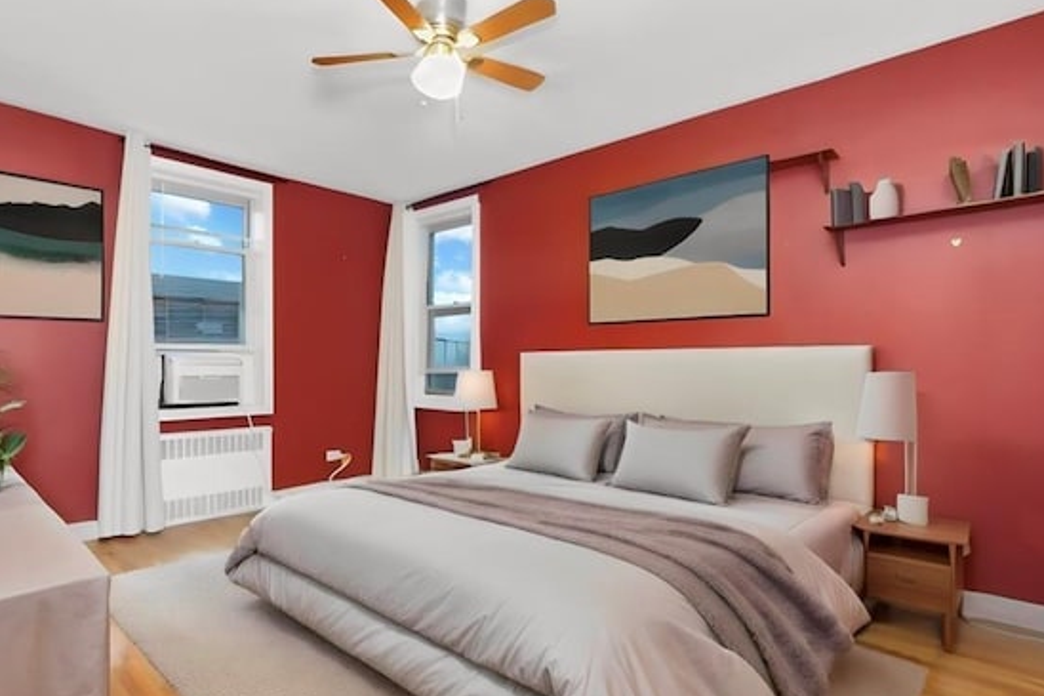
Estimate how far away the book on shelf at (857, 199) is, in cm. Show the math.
Edges: (857, 182), (861, 222)
Actual size ~ 20.4 cm
Apparent size = sqrt((861 - 857)**2 + (222 - 182)**2) = 40 px
Focal length ~ 590 px
Distance = focal length * actual size / apparent size = 590 * 20.4 / 40 = 300.9 cm
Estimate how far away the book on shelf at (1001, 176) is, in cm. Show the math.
Edges: (1004, 150), (1001, 198)
Actual size ~ 20.6 cm
Apparent size = sqrt((1004 - 1001)**2 + (198 - 150)**2) = 48 px
Distance = focal length * actual size / apparent size = 590 * 20.6 / 48 = 253.2 cm
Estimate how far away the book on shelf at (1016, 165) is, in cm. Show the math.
Edges: (1018, 141), (1016, 196)
Actual size ~ 23.1 cm
Apparent size = sqrt((1018 - 1016)**2 + (196 - 141)**2) = 55 px
Distance = focal length * actual size / apparent size = 590 * 23.1 / 55 = 247.8 cm
